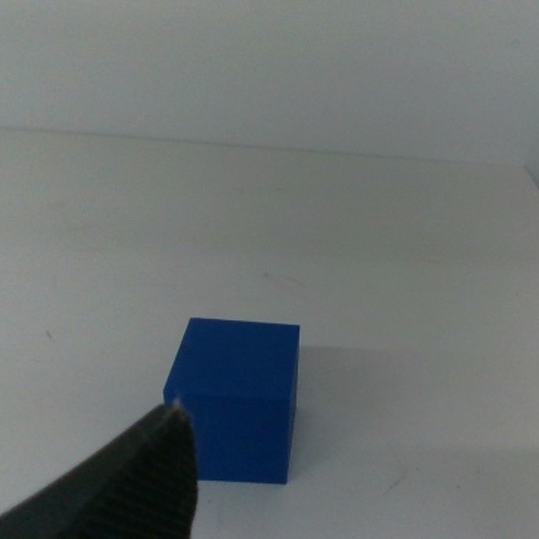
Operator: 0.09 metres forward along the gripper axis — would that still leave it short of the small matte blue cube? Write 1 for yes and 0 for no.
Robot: 1
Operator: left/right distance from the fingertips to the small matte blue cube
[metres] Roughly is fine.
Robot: 0.06 metres left.
